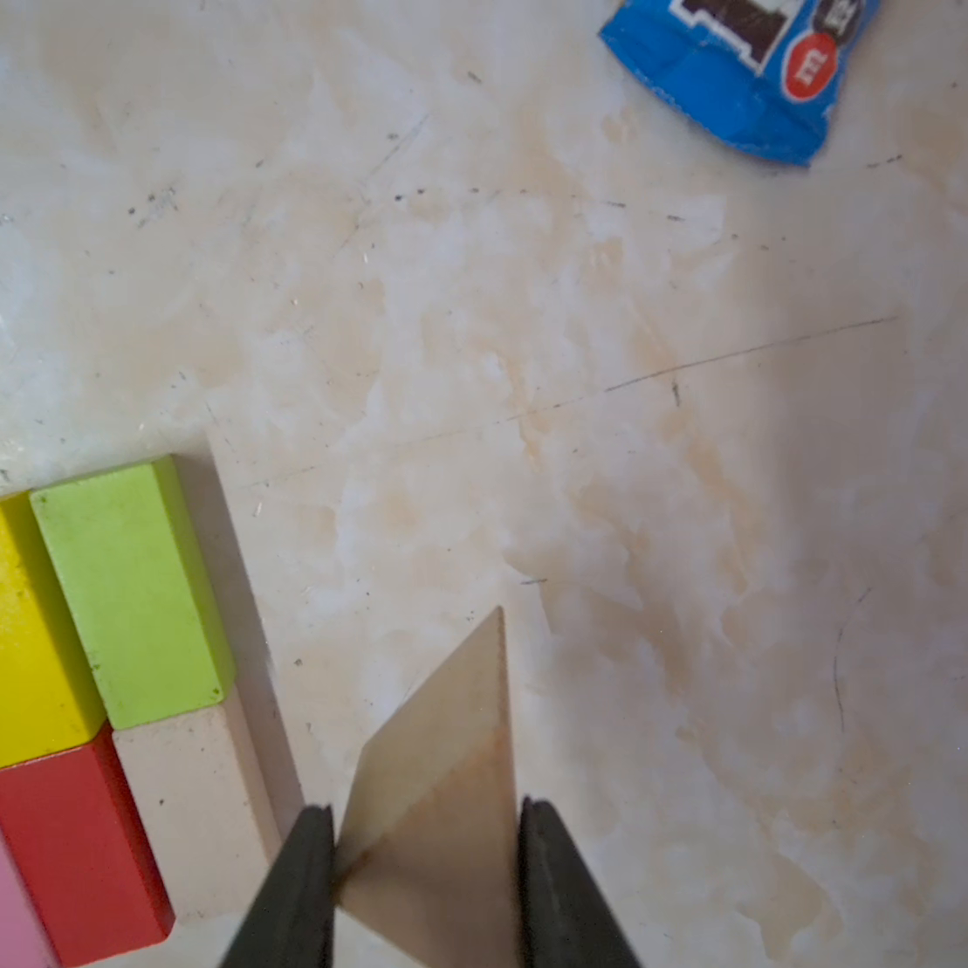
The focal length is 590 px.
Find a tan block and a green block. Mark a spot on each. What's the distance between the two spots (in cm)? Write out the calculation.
Tan block: at (187, 758), depth ~ 15.7 cm
Green block: at (117, 529), depth ~ 14.1 cm
Difference across the image ~ 5.8 cm
Depth difference = 15.7 - 14.1 = 1.6 cm
Straight-line distance = sqrt(difference across the image**2 + depth difference**2) = sqrt(5.8**2 + 1.6**2) = 6.0 cm
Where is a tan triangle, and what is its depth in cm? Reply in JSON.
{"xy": [425, 853], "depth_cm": 8.3}
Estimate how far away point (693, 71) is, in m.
0.140
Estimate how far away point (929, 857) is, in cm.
21.4
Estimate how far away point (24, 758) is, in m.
0.150
